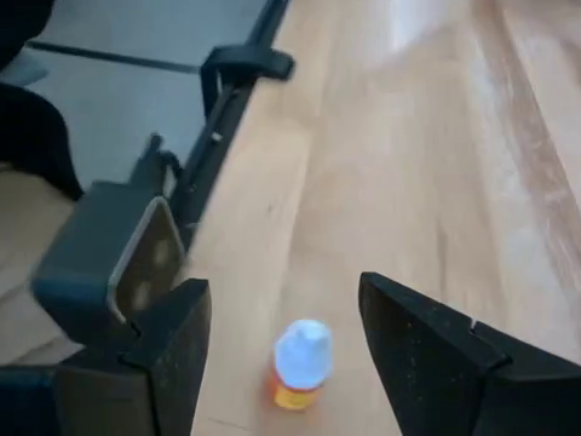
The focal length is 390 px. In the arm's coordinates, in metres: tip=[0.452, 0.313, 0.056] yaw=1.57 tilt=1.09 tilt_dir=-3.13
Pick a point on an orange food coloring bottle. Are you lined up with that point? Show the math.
Orange food coloring bottle: pixel (299, 362)
Spot straight below the gripper: (280, 358)
Error right in the image ≈ 0.004 m
Error up in the image ≈ -0.016 m
Image right, in the arm's axes = (cos(yaw), sin(yaw)) = (cos(1.57), sin(1.57)) = (0.001, 1.000)
Image up, in the arm's axes = (-sin(yaw), cos(yaw)) = (-1.000, 0.001)
Move = error right × image right + error up × image up = 0.004 × (0.001, 1.000) + (-0.016) × (-1.000, 0.001) = (0.016, 0.004) m
Target = tip + move = (0.452, 0.313) + (0.016, 0.004) = (0.468, 0.317) m
Distance to move = √(0.016² + 0.004²) = 0.016 m
Lined up (within 0.02 m)? 0.016 < 0.02, so yes
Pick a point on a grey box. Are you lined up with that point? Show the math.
Grey box: pixel (120, 262)
Spot straight below the gripper: (280, 358)
Error right in the image ≈ -0.046 m
Error up in the image ≈ 0.006 m
Image right, in the arm's axes = (cos(yaw), sin(yaw)) = (cos(1.57), sin(1.57)) = (0.001, 1.000)
Image up, in the arm's axes = (-sin(yaw), cos(yaw)) = (-1.000, 0.001)
Move = error right × image right + error up × image up = -0.046 × (0.001, 1.000) + 0.006 × (-1.000, 0.001) = (-0.006, -0.046) m
Target = tip + move = (0.452, 0.313) + (-0.006, -0.046) = (0.446, 0.267) m
Distance to move = √((-0.006)² + (-0.046)²) = 0.046 m
Lined up (within 0.02 m)? 0.046 ≥ 0.02, so no
